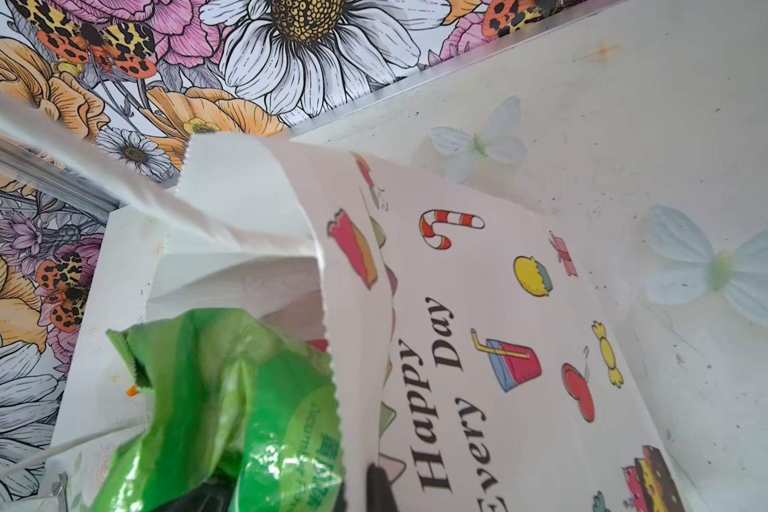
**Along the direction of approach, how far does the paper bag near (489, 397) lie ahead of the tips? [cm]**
I'd say 4.9 centimetres.

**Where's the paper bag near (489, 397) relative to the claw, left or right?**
Right, I think.

